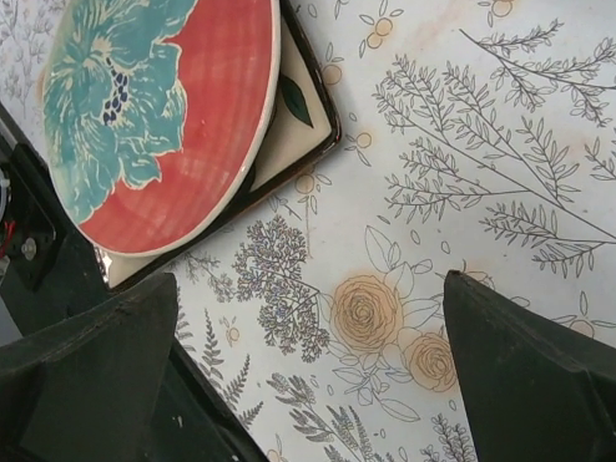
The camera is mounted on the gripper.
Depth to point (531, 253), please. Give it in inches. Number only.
8.1
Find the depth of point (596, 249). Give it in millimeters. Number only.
192
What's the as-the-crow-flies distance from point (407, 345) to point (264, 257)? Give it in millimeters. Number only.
97
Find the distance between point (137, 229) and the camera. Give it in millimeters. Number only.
303
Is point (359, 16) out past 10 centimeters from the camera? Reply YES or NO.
YES
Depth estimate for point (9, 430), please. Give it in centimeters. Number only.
6.8
